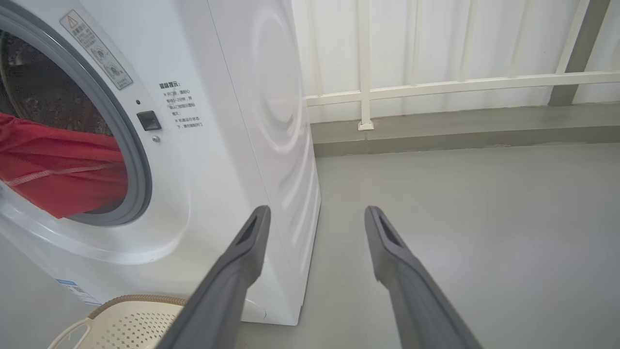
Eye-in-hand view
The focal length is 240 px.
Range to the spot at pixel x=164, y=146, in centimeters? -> 29.3cm
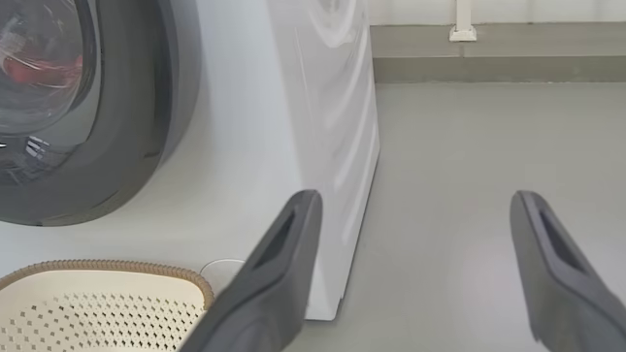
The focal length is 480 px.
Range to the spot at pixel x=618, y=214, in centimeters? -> 74.2cm
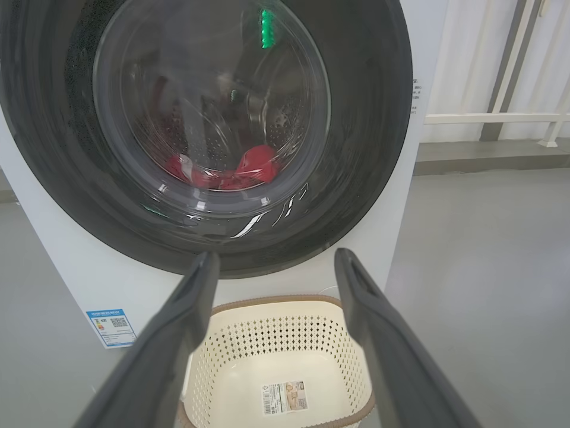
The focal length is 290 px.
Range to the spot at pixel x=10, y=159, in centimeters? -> 38.2cm
